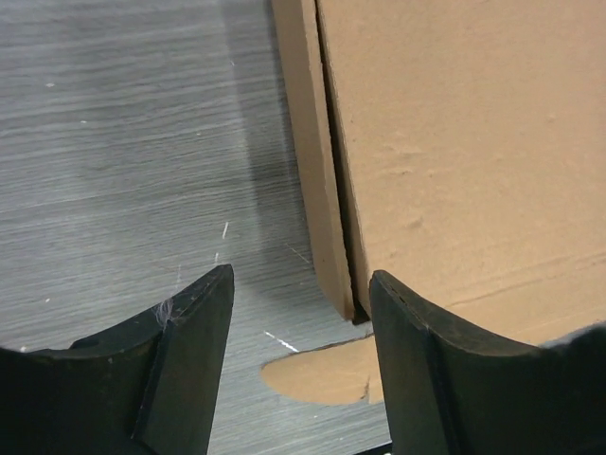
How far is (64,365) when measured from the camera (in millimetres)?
46

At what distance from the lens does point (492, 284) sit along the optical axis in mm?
206

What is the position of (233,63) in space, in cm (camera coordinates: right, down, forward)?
(-3.8, -9.1, 20.2)

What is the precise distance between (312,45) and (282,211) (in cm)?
9.8

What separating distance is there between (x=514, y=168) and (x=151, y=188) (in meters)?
0.203

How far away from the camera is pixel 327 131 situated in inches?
6.69

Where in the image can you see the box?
(454, 142)

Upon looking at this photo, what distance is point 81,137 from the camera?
0.194 metres

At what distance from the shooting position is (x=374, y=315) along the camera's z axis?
0.455ft

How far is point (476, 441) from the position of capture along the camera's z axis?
0.063 metres

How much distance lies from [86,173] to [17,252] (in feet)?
0.190

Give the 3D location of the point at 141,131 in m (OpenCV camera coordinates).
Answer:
(-0.088, -0.053, 0.200)

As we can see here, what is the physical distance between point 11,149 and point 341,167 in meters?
0.168

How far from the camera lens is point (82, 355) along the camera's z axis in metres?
0.056

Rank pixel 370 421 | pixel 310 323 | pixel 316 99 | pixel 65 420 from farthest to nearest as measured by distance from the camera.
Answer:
pixel 370 421 > pixel 310 323 > pixel 316 99 > pixel 65 420

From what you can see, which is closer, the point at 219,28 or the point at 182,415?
the point at 182,415

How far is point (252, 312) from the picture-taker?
9.50 inches

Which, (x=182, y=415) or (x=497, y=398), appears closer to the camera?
(x=497, y=398)
